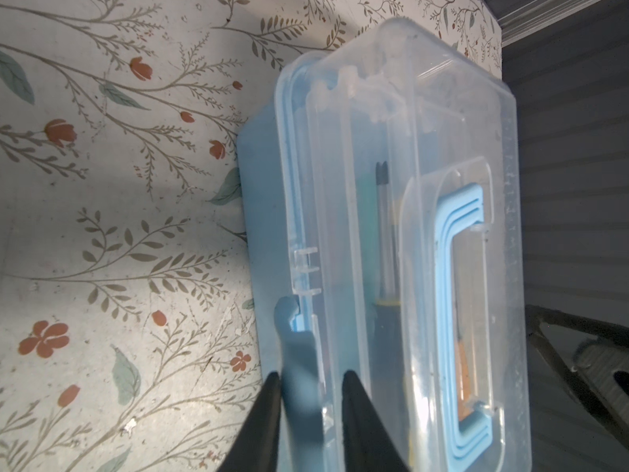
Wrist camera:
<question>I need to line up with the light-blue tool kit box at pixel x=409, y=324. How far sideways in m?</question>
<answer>0.038 to the right</answer>
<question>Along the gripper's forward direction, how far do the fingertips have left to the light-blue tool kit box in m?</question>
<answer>0.013</answer>
